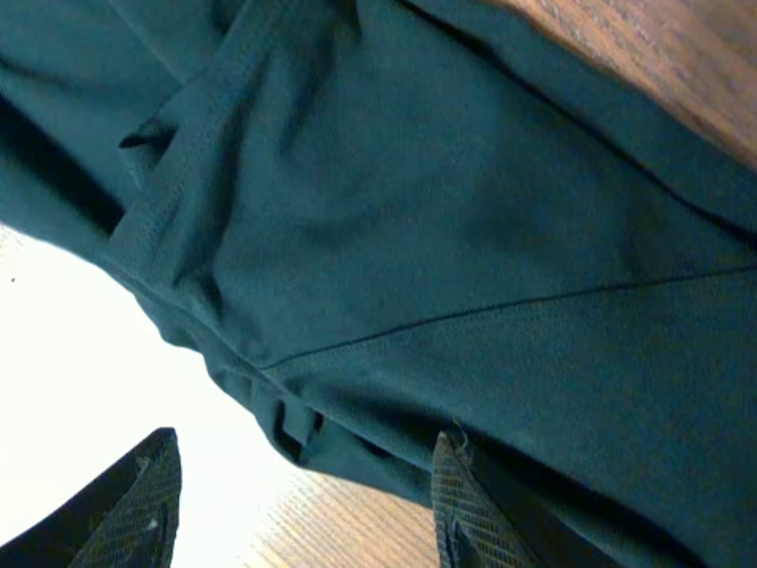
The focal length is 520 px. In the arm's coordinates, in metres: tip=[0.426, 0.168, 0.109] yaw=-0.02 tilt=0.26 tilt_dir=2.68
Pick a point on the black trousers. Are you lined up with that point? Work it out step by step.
Black trousers: pixel (402, 216)
Where the gripper would land: (377, 282)
Error right in the image ~ 0.007 m
Error up in the image ~ 0.025 m
Image right, in the arm's axes = (cos(yaw), sin(yaw)) = (cos(-0.02), sin(-0.02)) = (1.000, -0.020)
Image up, in the arm's axes = (-sin(yaw), cos(yaw)) = (0.020, 1.000)
Move = error right * image right + error up * image up = 0.007 * (1.000, -0.020) + 0.025 * (0.020, 1.000) = (0.007, 0.025) m
New position = tip + move = (0.426, 0.168) + (0.007, 0.025) = (0.433, 0.193) m
Length of the move = sqrt(0.007**2 + 0.025**2) = 0.026 m
Lined up (within 0.02 m)? 0.026 >= 0.02, so no
